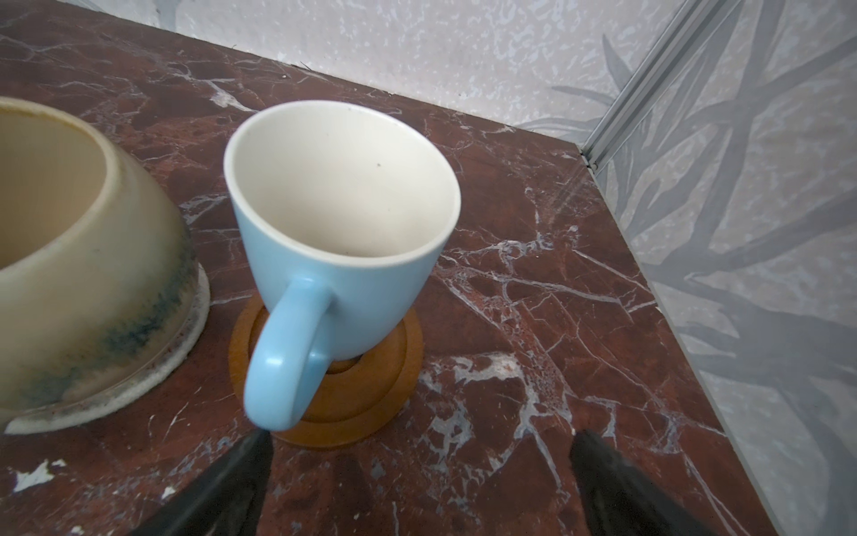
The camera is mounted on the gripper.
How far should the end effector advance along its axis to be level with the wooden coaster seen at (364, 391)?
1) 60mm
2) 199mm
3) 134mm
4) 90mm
1)
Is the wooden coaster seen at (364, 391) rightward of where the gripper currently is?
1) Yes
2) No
2)
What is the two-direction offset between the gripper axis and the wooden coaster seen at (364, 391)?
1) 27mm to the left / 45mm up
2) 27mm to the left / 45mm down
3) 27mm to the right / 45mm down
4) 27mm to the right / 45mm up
2)
